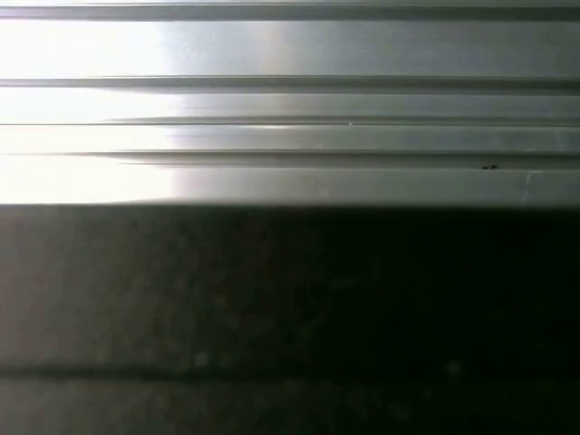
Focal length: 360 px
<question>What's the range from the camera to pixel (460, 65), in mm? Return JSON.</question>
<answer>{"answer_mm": 192}</answer>
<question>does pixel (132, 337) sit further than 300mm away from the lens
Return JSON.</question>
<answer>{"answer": false}</answer>
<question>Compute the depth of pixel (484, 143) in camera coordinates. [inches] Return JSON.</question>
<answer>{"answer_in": 7.6}</answer>
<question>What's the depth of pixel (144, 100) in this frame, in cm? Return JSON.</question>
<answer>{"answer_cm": 19.3}</answer>
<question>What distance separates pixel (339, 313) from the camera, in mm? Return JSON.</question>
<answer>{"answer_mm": 162}</answer>
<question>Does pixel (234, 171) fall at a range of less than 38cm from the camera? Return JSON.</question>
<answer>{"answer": true}</answer>
